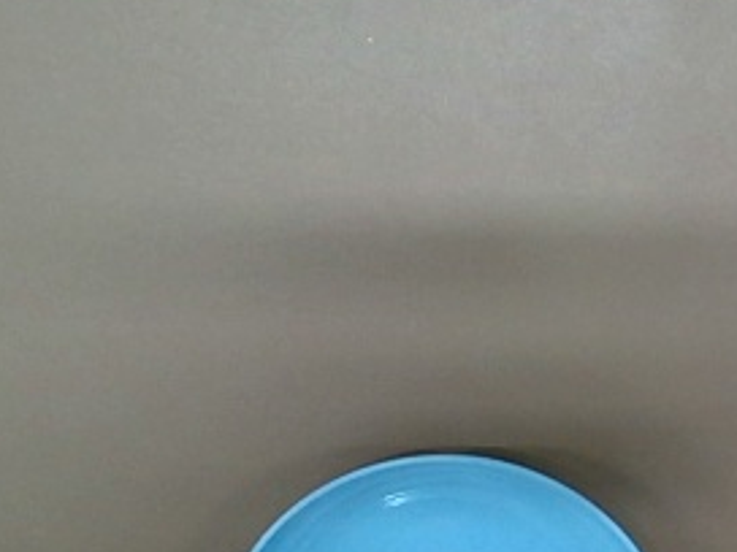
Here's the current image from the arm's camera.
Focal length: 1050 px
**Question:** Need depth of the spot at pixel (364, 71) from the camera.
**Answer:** 17.3 inches.

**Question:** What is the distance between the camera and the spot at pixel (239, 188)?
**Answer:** 17.9 inches.

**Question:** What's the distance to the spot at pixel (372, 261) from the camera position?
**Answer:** 17.8 inches.

